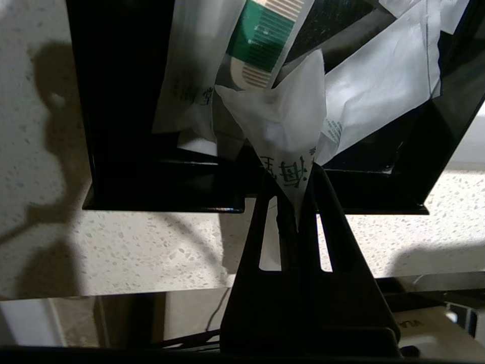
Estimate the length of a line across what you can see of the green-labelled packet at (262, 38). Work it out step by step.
Physical size ≈ 3.2 cm
Endpoints: (235, 26), (288, 51)
Apparent size = √((288 - 235)² + (51 - 26)²) = 59 px
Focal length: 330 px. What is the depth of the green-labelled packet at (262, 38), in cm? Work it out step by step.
Depth = focal length · physical size / apparent size = 330 · 3.2 / 59 = 17.9 cm
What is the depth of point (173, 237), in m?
0.252
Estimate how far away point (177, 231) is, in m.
0.250
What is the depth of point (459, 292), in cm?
50.9
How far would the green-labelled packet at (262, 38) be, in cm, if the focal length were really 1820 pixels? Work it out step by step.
Depth = focal length · physical size / apparent size = 1820 · 3.2 / 59 = 98.7 cm
